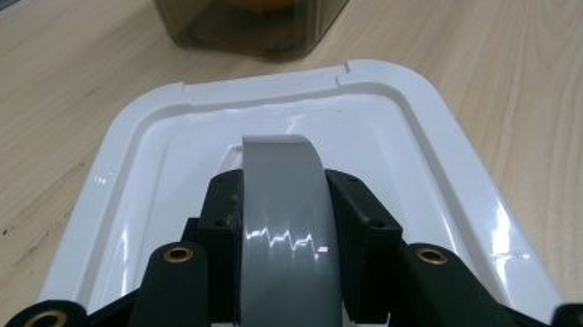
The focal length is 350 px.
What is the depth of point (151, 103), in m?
0.19
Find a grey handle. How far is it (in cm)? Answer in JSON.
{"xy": [283, 239], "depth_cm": 7.4}
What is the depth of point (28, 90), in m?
0.28
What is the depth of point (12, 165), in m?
0.22
